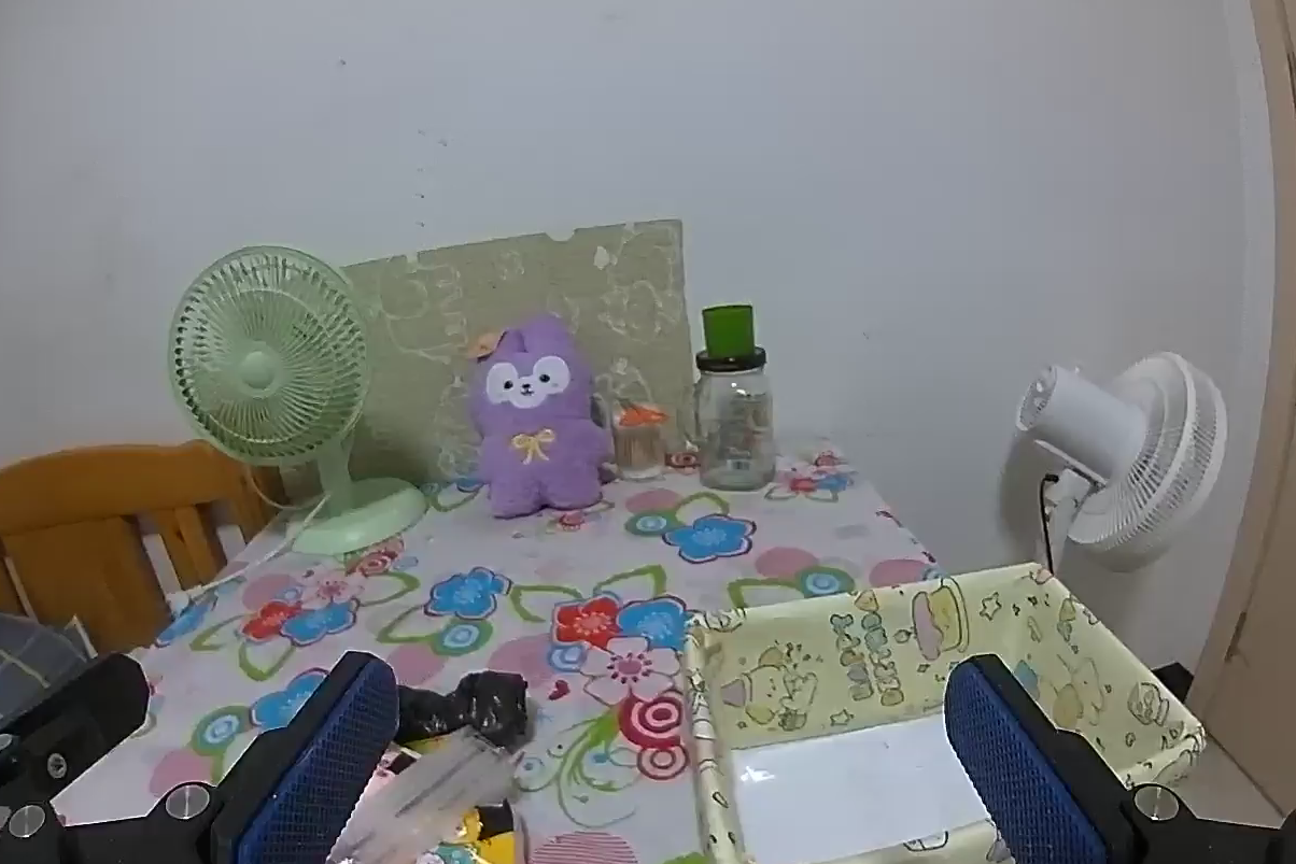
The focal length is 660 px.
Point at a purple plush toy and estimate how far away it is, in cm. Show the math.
Pixel: (540, 454)
Endpoints: (473, 422), (590, 407)
Span in pixels = sqrt((590 - 473)^2 + (422 - 407)^2) = 118 px
Actual span ≈ 12.7 cm
Distance from the camera = focal length * actual span / span in pixels = 660 * 12.7 / 118 = 71.0 cm
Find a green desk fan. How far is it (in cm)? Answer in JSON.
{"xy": [265, 348], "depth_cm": 51.1}
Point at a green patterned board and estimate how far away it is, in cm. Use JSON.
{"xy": [611, 279], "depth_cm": 74.8}
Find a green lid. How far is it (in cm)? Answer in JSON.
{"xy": [726, 323], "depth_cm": 64.2}
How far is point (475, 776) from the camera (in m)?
0.292
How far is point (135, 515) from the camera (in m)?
0.759
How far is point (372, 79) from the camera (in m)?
0.627
